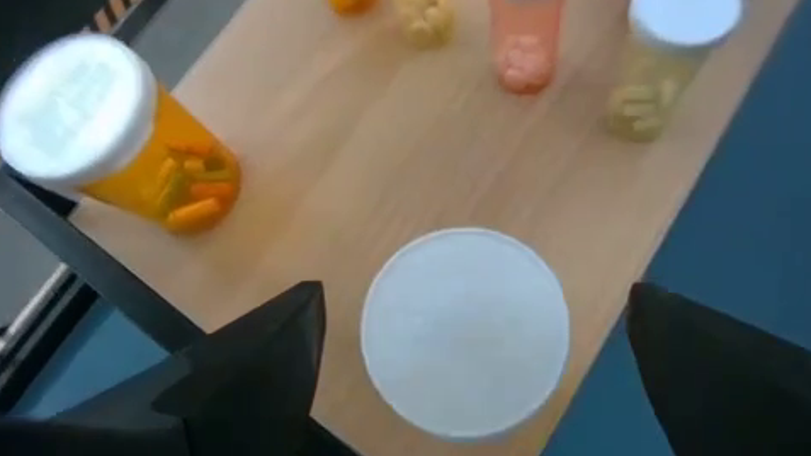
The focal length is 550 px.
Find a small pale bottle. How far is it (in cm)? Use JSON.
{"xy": [686, 9], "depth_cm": 13.9}
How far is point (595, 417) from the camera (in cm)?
30.1
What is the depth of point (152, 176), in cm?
17.1
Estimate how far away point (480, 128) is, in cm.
20.5
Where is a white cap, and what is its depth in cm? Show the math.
Location: (73, 121)
Edge pixels: (18, 171), (135, 54)
Size in the image = sqrt((135 - 18)**2 + (171 - 54)**2) = 165 px
Physical size ~ 4.5 cm
Distance from the camera = focal length * physical size / size in the image = 550 * 4.5 / 165 = 15.0 cm
